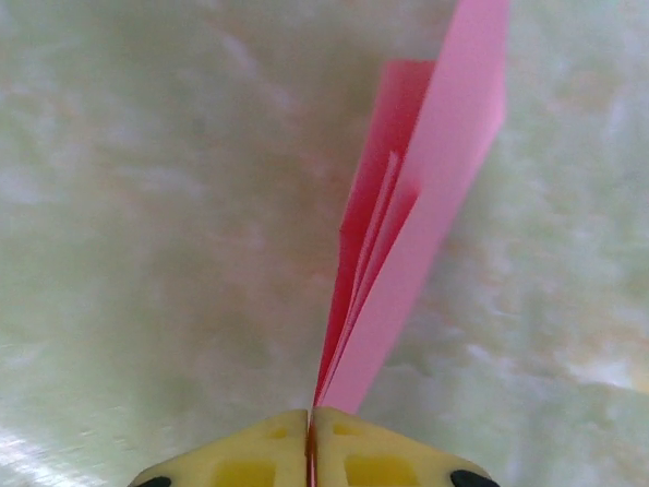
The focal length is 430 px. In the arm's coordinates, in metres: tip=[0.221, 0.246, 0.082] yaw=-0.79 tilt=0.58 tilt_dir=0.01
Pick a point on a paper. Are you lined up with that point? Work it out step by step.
Paper: at (436, 122)
Spot straight below the gripper: (228, 356)
Error right in the picture ≈ 0.103 m
Error up in the picture ≈ 0.098 m
Picture right, in the arm's axes = (cos(yaw), sin(yaw)) = (cos(-0.79), sin(-0.79)) = (0.704, -0.710)
Picture up, in the arm's axes = (-sin(yaw), cos(yaw)) = (0.710, 0.704)
Move = error right * picture right + error up * picture up = 0.103 * (0.704, -0.710) + 0.098 * (0.710, 0.704) = (0.142, -0.004) m
Target = tip + move = (0.221, 0.246) + (0.142, -0.004) = (0.363, 0.242) m
Distance to move = sqrt(0.142^2 + (-0.004)^2) = 0.142 m
Lined up (within 0.02 m)? 0.142 >= 0.02, so no
